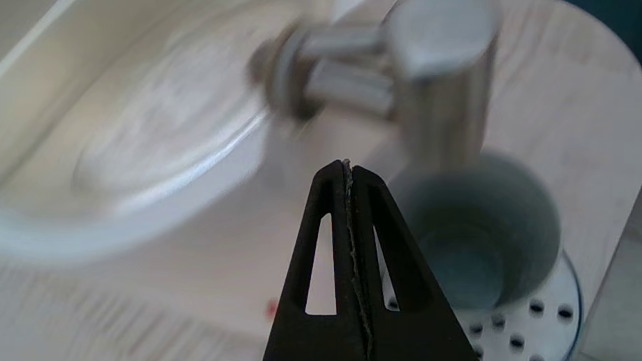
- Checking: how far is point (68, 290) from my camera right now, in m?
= 0.439
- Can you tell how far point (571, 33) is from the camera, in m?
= 0.395
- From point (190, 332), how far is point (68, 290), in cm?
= 15.6
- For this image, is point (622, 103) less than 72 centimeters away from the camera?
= yes
